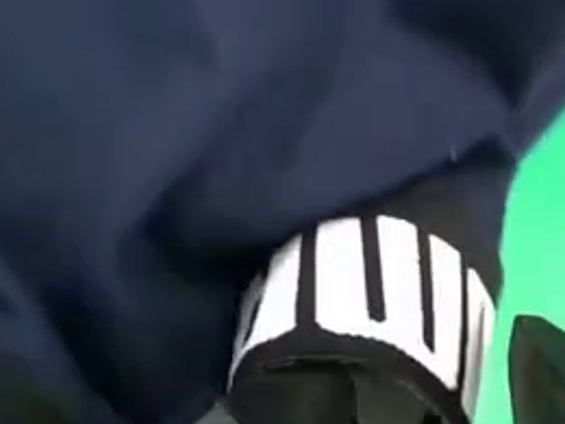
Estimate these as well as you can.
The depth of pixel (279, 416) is 3 in.
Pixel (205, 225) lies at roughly 5 in from the camera.
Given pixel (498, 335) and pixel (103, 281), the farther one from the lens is pixel (498, 335).
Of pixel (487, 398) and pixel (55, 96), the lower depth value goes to pixel (55, 96).
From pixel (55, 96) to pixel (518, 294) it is 5 in.
